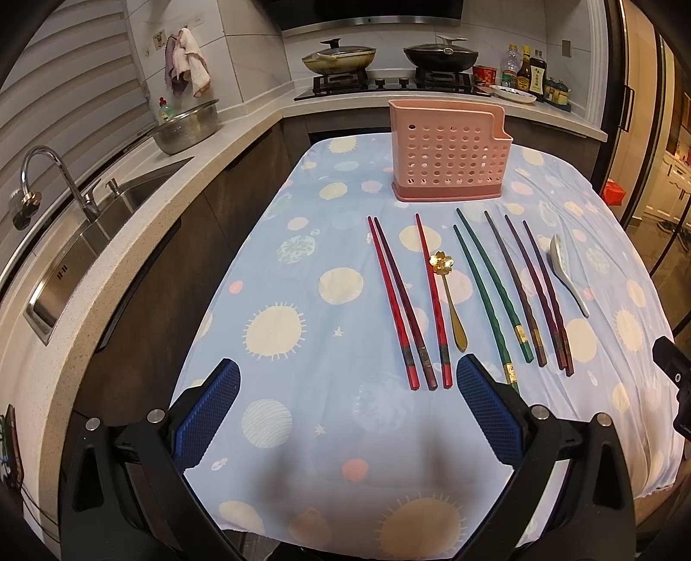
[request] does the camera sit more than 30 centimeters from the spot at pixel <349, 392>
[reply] Nope
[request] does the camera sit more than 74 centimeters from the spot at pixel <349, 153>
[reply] Nope
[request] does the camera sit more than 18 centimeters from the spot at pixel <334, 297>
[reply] Yep
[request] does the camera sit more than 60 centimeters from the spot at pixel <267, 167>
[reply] Yep
